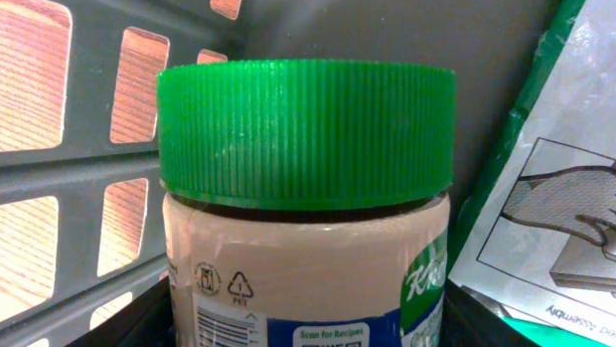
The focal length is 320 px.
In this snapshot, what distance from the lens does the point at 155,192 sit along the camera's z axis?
9.0 centimetres

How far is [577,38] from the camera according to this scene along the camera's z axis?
0.079 meters

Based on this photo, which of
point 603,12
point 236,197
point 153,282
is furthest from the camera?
point 153,282

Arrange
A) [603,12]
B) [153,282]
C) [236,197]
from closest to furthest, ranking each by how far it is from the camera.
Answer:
[236,197] < [603,12] < [153,282]

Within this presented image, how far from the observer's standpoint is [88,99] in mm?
64

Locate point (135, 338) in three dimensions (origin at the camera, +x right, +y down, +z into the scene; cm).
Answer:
(-3.3, 3.2, 6.2)

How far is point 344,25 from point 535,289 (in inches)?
3.72

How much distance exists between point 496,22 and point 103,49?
0.096 meters

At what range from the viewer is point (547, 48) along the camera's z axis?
0.275 ft

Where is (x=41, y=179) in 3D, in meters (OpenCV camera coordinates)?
(-0.051, 0.001, 0.061)

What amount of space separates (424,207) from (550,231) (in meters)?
0.051

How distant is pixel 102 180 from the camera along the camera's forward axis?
0.239 ft

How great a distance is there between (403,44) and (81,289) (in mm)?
108

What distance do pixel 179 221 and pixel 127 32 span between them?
4.1 centimetres

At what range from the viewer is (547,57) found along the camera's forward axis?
83 millimetres

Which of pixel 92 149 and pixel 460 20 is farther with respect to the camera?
pixel 460 20

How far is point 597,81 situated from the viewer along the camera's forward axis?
0.258 feet

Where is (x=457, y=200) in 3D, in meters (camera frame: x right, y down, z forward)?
(0.046, 0.008, 0.099)

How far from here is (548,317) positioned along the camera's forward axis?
90 millimetres

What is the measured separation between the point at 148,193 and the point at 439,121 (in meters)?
0.075

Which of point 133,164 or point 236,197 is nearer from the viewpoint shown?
point 236,197

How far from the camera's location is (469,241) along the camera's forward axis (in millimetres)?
93

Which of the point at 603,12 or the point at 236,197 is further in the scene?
the point at 603,12
